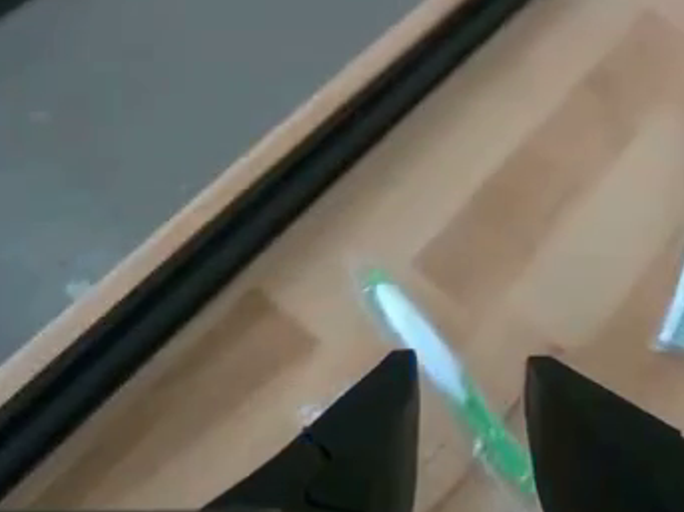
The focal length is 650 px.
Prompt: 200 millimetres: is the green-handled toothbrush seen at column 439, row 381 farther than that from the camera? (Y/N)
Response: Y

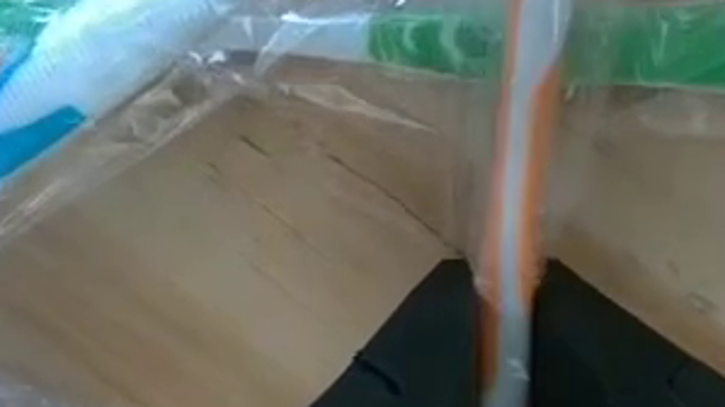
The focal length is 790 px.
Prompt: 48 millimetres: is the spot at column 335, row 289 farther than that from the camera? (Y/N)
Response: Y

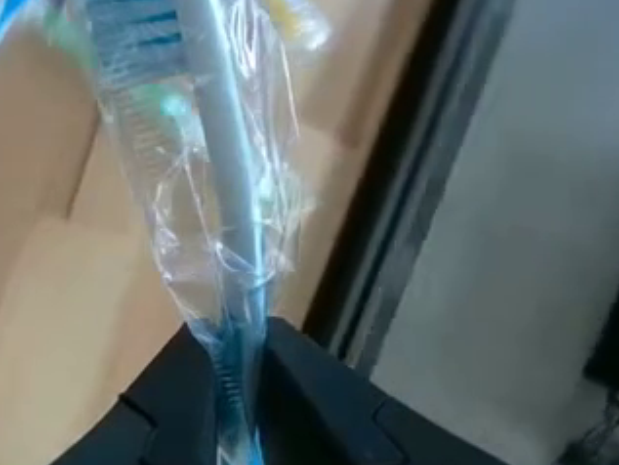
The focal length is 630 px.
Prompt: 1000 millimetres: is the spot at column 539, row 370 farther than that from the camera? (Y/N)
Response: Y

